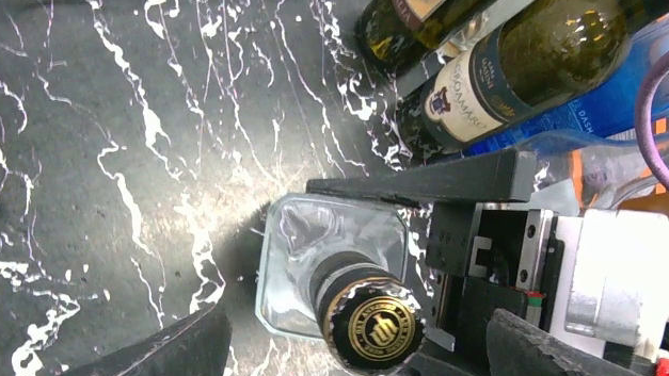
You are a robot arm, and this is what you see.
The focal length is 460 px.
> Sliding the wine bottle seen at [551, 54] toward the gold-capped bottle seen at [371, 331]? Push it left or right, as the camera sees it?
left
> If this photo were flipped horizontally, left to right, would the gold-capped bottle seen at [371, 331] be on the right or left side of the wine bottle seen at [551, 54]?
right
> If you scatter-plot the objects' pixel coordinates on matplotlib's default y-up axes without inverting them, which of the gold-capped bottle seen at [371, 331] or the wine bottle seen at [551, 54] is plotted lower?
the wine bottle
